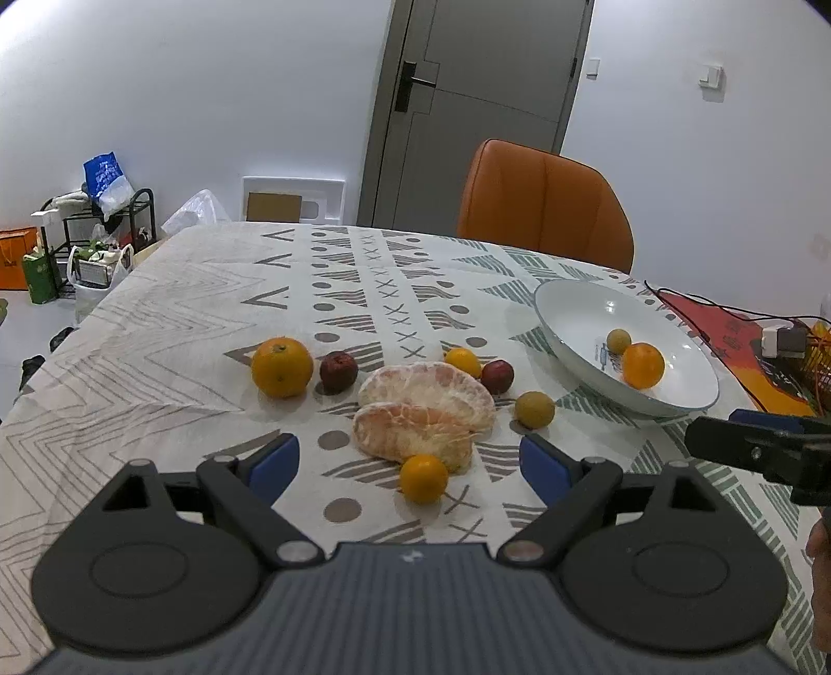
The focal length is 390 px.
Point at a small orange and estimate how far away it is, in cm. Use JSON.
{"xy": [281, 362], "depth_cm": 22.2}
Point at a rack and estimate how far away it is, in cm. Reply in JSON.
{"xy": [143, 200], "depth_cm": 137.4}
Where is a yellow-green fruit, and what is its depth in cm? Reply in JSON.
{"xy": [532, 408], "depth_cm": 24.5}
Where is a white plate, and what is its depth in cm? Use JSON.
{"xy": [578, 312], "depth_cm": 38.1}
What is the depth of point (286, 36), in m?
1.149
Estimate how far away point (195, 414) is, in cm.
20.5
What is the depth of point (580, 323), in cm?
37.8
